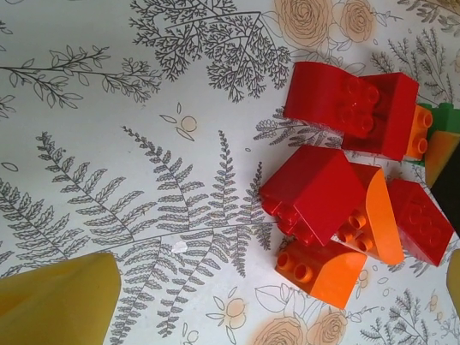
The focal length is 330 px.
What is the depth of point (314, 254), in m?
0.174
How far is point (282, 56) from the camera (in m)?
0.179
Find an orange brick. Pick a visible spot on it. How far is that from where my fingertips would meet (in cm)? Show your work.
Where the fingertips would meet: pixel (283, 266), depth ≈ 9.4 cm
Orange brick: pixel (321, 272), depth ≈ 16.5 cm
Ahead = object depth - fingertip depth = 16.5 - 9.4 = 7.1 cm
Right of the fingertips ≈ 2.0 cm
Down from the fingertips ≈ 2.9 cm
Straight-line distance = sqrt(ahead^2 + right^2 + down^2) = sqrt(7.1^2 + 2.0^2 + 2.9^2) = 7.9 cm
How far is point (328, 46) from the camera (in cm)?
19.6
